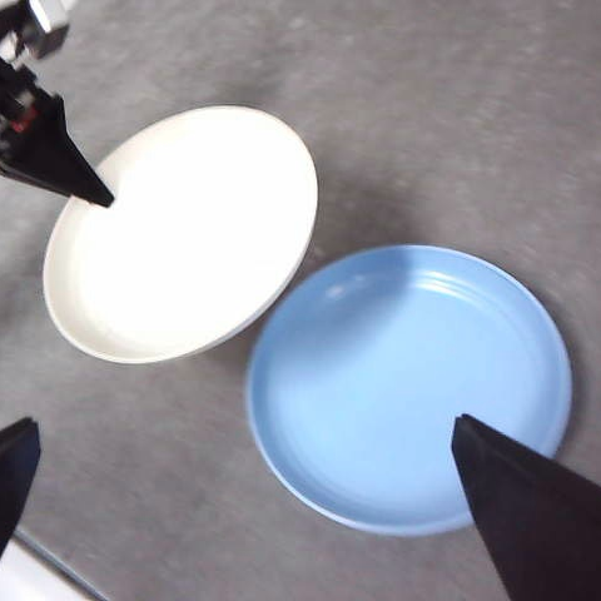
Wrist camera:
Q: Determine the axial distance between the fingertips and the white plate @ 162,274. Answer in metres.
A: 0.264 metres.
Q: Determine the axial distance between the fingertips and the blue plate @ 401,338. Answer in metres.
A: 0.254 metres.
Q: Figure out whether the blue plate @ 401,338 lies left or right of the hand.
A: Right.
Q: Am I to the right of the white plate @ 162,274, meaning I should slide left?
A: Yes.
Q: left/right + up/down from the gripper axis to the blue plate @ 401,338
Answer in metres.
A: Right by 0.109 metres, then down by 0.097 metres.
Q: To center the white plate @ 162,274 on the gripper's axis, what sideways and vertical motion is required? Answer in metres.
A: Left by 0.058 metres, then down by 0.053 metres.
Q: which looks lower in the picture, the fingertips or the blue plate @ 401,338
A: The fingertips.
